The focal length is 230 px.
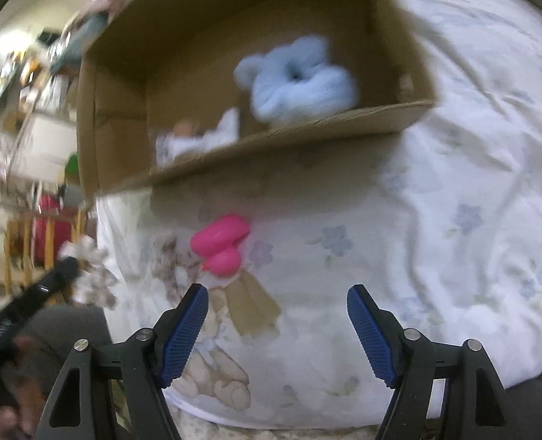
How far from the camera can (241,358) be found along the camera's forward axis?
0.564ft

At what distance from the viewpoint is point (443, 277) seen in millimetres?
120

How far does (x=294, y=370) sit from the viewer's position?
152 millimetres

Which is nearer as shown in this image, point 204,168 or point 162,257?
point 204,168

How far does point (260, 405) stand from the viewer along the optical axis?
159mm

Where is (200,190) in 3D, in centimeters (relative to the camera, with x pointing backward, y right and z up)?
(-22.4, -7.0, 2.9)

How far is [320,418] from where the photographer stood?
135 millimetres

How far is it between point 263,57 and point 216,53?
94mm

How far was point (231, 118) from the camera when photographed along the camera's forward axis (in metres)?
0.198

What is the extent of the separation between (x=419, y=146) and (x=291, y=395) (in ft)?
0.716

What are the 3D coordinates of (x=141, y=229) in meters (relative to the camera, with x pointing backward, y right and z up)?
(-0.254, -0.158, -0.010)

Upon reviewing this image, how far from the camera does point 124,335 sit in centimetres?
25.0

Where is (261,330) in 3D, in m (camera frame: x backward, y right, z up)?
(-0.170, -0.008, -0.087)

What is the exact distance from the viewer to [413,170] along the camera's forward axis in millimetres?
143

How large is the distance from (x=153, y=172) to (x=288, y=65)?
0.122 m

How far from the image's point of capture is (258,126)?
0.197 metres

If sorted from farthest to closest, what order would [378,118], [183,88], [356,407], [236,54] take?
[183,88] > [236,54] > [356,407] > [378,118]

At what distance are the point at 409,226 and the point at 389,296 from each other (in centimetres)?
4.9

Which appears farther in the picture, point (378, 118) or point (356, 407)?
point (356, 407)

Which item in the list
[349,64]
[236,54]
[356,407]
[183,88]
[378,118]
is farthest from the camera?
[183,88]

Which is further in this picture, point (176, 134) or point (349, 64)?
point (176, 134)

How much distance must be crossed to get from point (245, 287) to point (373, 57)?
221mm

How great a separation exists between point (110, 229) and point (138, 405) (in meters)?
0.331
